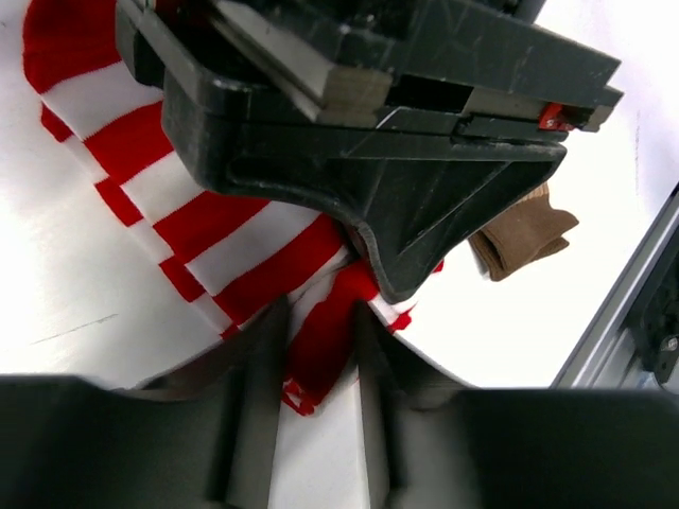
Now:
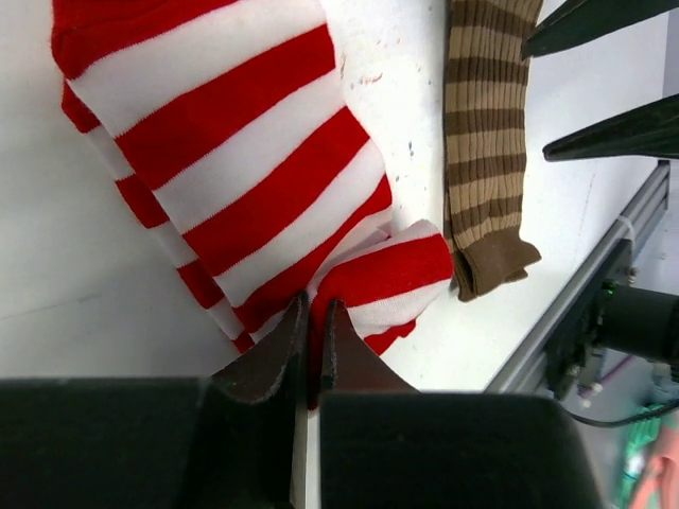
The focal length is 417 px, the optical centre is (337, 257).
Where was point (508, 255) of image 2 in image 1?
[539, 225]
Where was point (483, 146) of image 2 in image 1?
hidden
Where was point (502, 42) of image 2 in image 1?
hidden
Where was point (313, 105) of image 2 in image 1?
hidden
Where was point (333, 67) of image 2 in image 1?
hidden
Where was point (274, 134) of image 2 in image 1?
hidden
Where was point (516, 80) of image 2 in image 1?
hidden
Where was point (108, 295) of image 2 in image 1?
[121, 313]
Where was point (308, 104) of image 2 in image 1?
hidden
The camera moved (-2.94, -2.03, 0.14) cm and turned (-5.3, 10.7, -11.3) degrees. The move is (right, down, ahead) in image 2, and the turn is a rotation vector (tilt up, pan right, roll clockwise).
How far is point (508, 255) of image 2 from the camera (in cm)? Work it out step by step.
Match in image 1: (539, 225)
Lens distortion: small
Corrected for the turn = (539, 225) rotated by (5.3, -10.7, 11.3) degrees = (457, 220)
Shift in x = 457 - 508 = -51 px
Pixels from centre = 457 - 337 = 120 px
Depth = (focal length * move right - pixels from centre * move ahead) / shift = (417 * (-2.94) - 120 * 0.14) / (-51) = (-1225.98 - 16.8) / (-51) = -1242.78 / (-51) = 24.4 cm
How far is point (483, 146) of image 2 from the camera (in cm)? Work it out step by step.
Match in image 1: hidden, so can't triangulate
Depth by eye ≈ 21.7 cm
